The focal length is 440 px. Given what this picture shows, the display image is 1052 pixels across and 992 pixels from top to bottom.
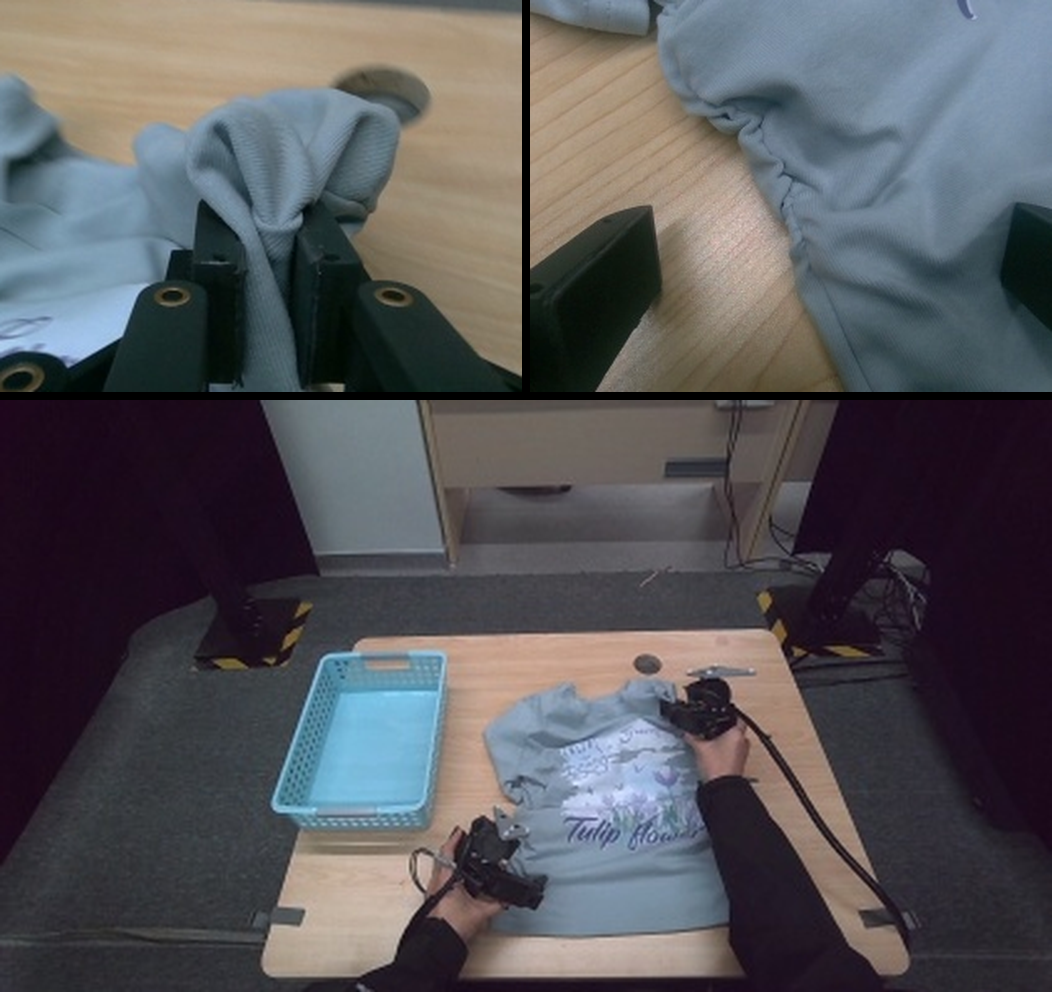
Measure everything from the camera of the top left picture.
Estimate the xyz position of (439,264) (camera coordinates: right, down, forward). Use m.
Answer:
(0.065, 0.025, 0.169)

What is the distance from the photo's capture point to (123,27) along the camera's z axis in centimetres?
29.9

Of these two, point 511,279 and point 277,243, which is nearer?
point 277,243

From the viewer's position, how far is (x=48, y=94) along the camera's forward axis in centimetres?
26.2

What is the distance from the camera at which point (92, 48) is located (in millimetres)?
288

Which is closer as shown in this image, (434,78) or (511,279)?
(511,279)

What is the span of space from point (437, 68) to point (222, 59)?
0.385 ft

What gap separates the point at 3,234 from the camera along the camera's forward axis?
183 mm

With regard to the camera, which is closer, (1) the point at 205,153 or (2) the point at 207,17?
(1) the point at 205,153

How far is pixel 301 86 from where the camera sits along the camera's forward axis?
23.9 cm

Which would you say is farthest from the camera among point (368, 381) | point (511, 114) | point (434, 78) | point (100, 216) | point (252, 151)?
point (434, 78)

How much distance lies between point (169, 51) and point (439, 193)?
0.181m

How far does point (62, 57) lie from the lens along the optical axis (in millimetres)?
285

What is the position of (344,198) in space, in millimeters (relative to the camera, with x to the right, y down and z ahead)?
(21, 1, 117)

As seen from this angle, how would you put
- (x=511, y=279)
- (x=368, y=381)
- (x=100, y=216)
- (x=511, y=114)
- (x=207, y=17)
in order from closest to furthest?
(x=368, y=381) → (x=511, y=279) → (x=100, y=216) → (x=511, y=114) → (x=207, y=17)

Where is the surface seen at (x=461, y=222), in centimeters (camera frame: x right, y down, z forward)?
(7.8, 1.0, 17.9)

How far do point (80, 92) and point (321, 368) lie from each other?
236mm

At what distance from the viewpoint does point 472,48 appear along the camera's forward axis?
24.2 cm

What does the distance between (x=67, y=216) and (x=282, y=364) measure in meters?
0.144

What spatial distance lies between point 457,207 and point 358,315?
130 millimetres

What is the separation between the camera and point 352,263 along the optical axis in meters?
0.075

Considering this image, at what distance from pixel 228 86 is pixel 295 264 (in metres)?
0.179

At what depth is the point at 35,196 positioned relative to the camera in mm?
189
